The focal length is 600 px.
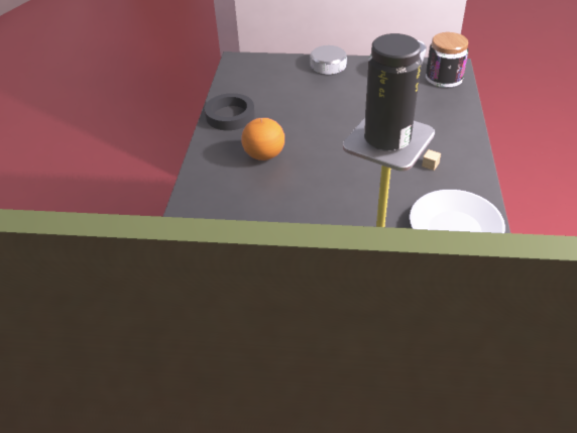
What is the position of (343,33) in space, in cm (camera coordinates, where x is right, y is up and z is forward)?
(15.5, 51.4, 167.2)

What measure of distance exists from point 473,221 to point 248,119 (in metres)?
0.506

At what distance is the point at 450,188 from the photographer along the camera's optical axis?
109.1 centimetres

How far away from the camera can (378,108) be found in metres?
0.730

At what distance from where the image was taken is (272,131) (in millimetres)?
1119

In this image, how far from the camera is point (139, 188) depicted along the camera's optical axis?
7.713 ft

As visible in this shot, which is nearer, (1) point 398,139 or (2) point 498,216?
(1) point 398,139

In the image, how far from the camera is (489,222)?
1.007m

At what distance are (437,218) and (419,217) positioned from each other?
37 millimetres

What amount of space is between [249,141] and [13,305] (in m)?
0.723

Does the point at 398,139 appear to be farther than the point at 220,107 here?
No

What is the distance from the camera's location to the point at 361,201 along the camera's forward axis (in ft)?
3.523

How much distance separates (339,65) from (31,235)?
1.089 meters

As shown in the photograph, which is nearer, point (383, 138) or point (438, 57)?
point (383, 138)

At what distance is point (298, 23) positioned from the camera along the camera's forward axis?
166.6cm

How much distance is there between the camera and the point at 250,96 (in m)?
1.332

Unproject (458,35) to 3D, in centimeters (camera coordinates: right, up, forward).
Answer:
(37.5, 39.8, 130.1)
